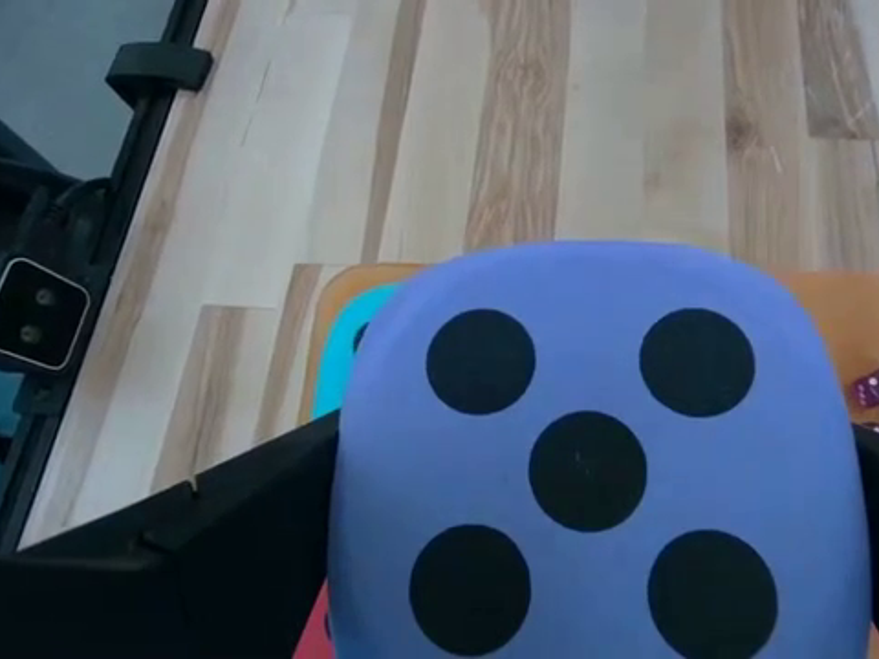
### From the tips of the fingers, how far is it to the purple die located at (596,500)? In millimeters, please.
roughly 29 mm

